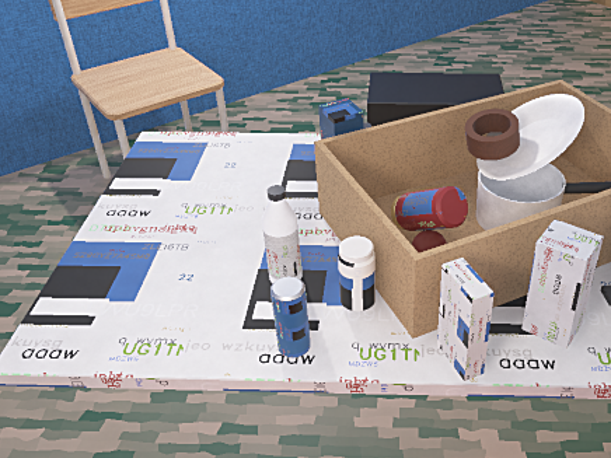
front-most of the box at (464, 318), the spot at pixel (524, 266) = the box at (464, 318)
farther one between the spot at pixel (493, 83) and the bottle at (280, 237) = the spot at pixel (493, 83)
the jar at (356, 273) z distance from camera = 1.13 meters
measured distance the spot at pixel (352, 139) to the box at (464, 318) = 0.49 meters
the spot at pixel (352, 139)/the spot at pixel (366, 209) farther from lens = the spot at pixel (352, 139)
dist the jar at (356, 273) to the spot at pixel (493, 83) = 1.57 meters
